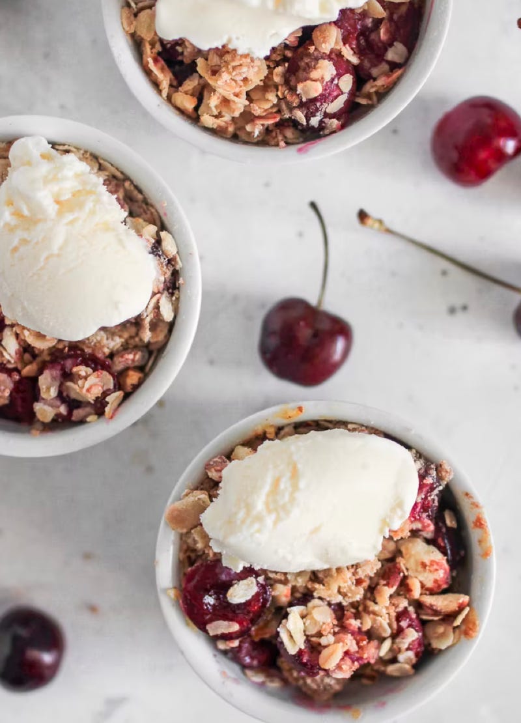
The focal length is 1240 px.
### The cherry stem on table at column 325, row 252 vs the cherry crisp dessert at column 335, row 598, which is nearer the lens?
The cherry crisp dessert

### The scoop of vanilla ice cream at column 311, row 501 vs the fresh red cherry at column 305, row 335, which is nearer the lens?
The scoop of vanilla ice cream

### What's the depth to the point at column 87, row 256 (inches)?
About 11.6 in

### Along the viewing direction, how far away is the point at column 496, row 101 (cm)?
About 35.4 cm

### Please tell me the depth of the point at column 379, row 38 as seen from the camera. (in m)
About 0.312 m

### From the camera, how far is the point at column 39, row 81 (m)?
About 0.353 m

